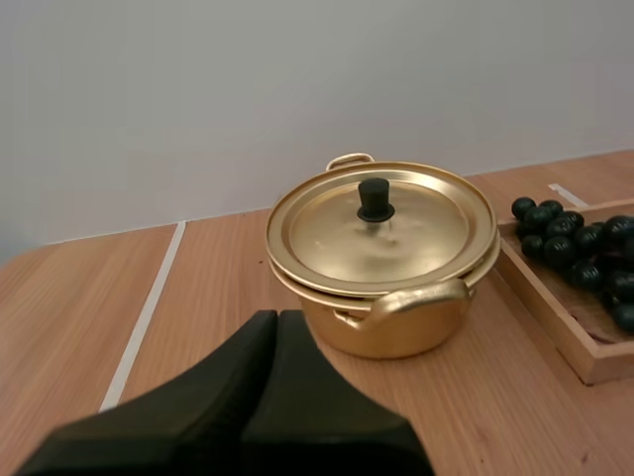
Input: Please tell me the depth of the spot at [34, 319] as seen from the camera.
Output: About 36.1 cm.
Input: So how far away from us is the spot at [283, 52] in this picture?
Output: About 40.1 cm.
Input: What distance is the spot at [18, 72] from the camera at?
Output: About 38.3 cm.
